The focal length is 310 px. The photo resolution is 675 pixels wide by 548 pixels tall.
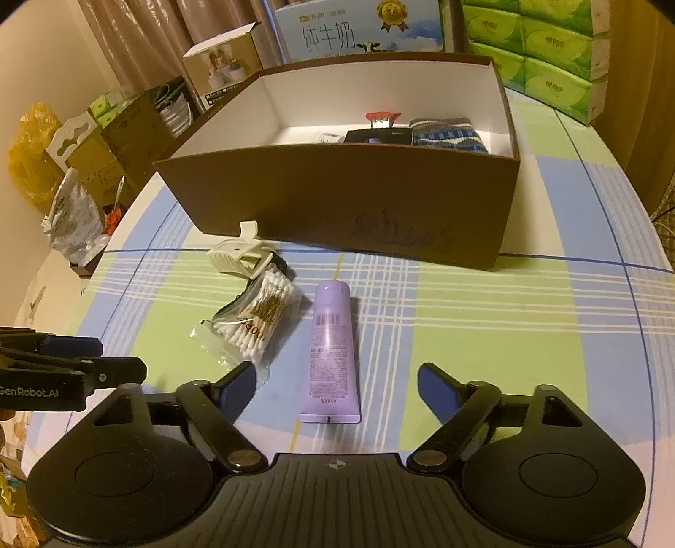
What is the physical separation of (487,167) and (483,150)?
17.4 cm

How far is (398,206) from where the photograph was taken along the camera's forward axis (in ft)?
0.755

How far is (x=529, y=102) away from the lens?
398mm

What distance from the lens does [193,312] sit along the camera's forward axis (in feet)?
1.006

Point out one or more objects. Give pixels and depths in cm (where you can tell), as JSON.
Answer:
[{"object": "open brown box", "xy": [337, 197], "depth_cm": 24.5}, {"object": "striped cloth", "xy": [446, 135], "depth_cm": 33.1}, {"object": "black case", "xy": [379, 137]}, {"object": "milk carton", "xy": [359, 30], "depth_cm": 36.5}, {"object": "purple tube", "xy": [333, 350], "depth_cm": 23.1}]

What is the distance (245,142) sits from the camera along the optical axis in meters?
0.407

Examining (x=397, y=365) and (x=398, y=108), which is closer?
(x=397, y=365)

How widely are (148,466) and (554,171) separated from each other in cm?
44.0

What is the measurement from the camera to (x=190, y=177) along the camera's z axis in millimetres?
278

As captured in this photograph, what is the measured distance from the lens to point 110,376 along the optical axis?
143 millimetres

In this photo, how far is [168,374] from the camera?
0.270m

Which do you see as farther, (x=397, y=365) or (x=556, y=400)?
(x=397, y=365)

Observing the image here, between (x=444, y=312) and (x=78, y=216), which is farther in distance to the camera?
(x=78, y=216)

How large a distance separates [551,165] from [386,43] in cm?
30.5

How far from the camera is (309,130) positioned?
450 millimetres

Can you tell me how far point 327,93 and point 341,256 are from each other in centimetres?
27.1

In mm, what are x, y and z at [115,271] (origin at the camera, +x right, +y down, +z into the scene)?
(-330, -30, 385)

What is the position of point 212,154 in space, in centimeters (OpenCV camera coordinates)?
(-10.8, -11.9, 24.1)
